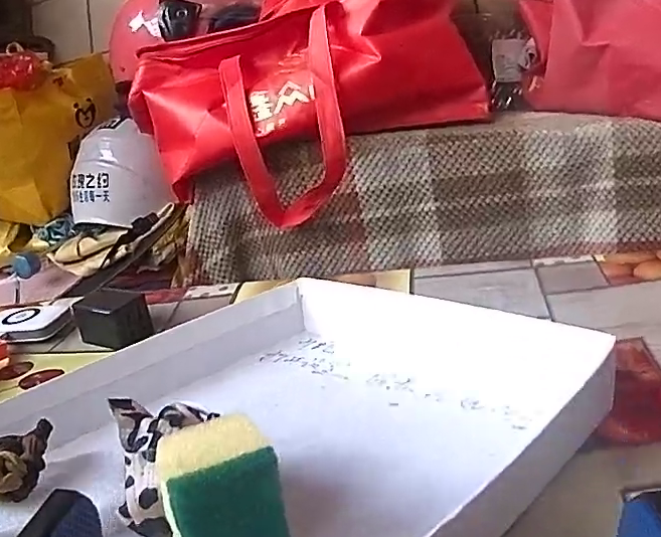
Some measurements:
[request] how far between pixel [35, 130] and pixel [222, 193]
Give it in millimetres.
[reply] about 355 millimeters
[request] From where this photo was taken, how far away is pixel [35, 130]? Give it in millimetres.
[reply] about 842 millimeters
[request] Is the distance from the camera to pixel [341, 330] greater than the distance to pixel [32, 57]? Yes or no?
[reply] no
